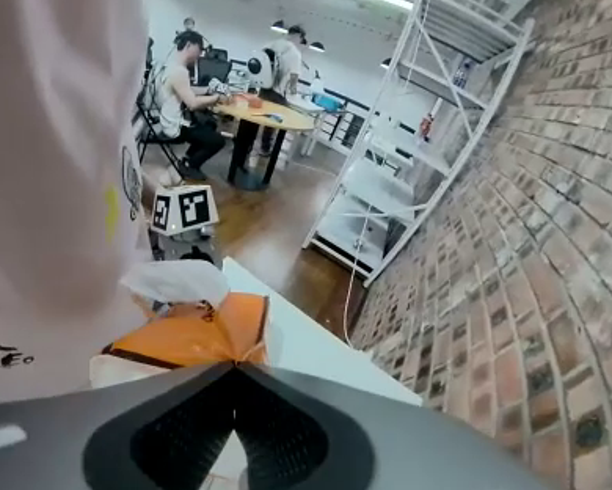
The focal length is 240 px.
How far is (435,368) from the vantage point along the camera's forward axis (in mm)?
549

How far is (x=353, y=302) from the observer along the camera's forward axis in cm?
162.9

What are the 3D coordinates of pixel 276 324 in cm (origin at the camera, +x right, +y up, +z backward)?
(-5.8, -17.1, -49.3)

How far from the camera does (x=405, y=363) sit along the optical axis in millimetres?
694

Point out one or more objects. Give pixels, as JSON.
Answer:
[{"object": "white tissue", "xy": [162, 281]}, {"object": "tissue pack", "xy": [189, 332]}]

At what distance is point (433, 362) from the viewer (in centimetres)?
57.5

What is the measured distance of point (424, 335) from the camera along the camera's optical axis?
0.715 meters

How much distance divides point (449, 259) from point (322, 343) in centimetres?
64.6

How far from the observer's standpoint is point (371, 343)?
1.064 m

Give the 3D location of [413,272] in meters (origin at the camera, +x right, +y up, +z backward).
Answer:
(0.528, -0.130, -1.162)

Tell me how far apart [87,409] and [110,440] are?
0.72 inches

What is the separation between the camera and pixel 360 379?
477 millimetres

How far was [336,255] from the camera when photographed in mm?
1796
